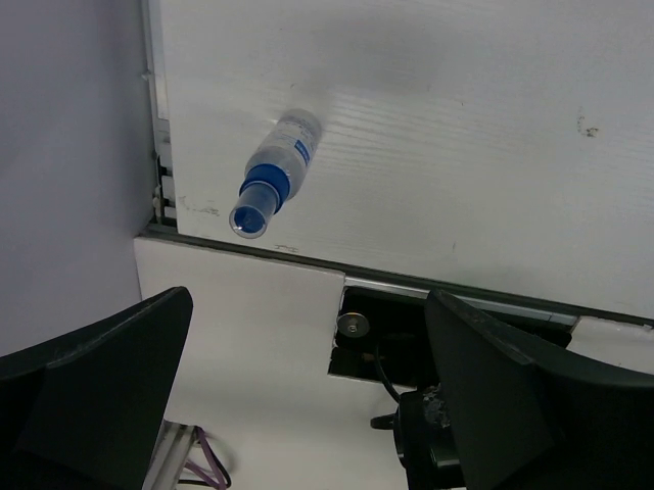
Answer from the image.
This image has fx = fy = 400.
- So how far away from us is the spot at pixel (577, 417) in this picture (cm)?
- 6.2 cm, roughly.
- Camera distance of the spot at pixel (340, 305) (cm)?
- 36.4 cm, roughly.
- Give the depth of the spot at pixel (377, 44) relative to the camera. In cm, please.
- It's about 24.5 cm away.
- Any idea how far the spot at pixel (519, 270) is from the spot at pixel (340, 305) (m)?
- Close to 0.152 m.
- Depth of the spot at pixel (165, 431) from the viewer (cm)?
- The spot at pixel (165, 431) sits about 50.3 cm away.
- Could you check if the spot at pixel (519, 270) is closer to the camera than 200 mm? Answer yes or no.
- no
